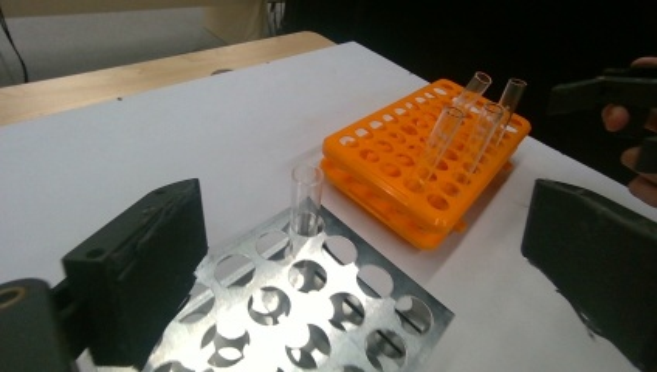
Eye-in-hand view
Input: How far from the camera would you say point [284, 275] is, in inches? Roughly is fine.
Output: 6 in
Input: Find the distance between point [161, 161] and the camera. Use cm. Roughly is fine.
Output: 29 cm
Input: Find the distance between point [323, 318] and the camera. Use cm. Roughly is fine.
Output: 15 cm
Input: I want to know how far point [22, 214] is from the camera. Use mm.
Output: 232 mm
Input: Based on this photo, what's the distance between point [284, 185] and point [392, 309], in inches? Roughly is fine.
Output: 7 in
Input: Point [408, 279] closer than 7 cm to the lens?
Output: no
